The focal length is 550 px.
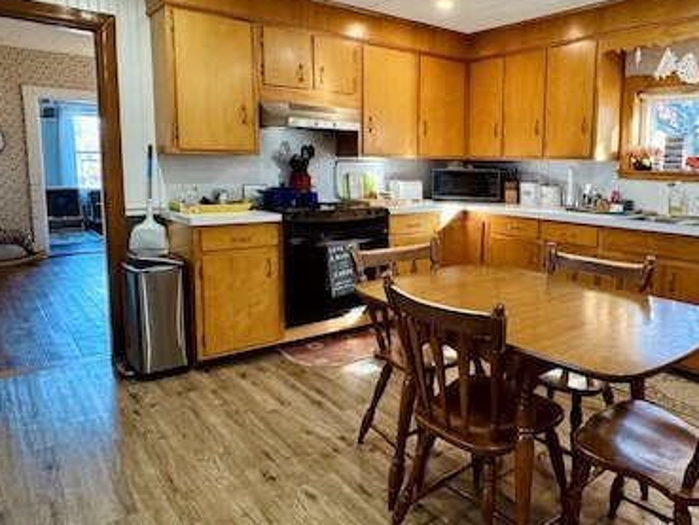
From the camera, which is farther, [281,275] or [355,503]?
[281,275]

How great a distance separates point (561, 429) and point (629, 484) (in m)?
0.52

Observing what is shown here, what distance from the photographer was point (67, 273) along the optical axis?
675cm

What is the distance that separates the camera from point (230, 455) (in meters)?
2.69

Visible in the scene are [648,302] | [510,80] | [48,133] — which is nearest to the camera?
[648,302]

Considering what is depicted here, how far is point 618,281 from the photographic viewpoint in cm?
248

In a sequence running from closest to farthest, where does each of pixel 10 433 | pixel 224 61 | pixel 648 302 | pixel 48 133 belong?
1. pixel 648 302
2. pixel 10 433
3. pixel 224 61
4. pixel 48 133

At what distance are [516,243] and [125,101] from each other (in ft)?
9.58

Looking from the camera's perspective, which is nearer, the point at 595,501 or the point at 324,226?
the point at 595,501

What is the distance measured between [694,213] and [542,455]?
7.45 ft

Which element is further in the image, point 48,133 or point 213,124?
point 48,133

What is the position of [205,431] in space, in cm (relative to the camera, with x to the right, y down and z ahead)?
(-67, 82, 294)

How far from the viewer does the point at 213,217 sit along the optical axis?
3589mm

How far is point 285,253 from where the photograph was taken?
12.6 ft

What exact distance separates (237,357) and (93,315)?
1.80m

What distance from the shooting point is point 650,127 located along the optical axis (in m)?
3.91

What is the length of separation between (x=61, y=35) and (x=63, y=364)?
13.8ft

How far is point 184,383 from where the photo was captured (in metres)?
3.55

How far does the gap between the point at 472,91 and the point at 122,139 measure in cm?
291

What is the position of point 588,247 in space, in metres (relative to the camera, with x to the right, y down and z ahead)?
(1.70, -0.11, 3.69)

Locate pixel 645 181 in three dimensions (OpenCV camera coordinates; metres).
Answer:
(2.25, -0.62, 3.86)

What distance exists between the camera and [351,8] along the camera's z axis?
418cm

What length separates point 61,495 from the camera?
249cm
